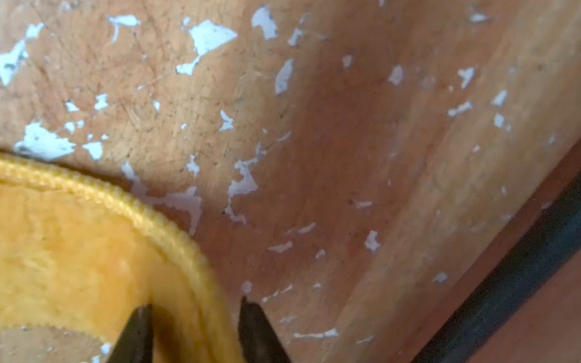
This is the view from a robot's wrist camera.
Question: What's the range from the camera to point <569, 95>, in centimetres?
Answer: 14.6 centimetres

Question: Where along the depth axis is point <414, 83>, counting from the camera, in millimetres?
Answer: 121 millimetres

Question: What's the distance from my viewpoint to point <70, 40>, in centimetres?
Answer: 7.7 centimetres

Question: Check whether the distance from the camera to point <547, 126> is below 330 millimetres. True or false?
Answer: true

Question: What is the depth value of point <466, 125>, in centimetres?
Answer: 13.8 centimetres

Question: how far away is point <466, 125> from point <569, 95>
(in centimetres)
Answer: 3.5 centimetres

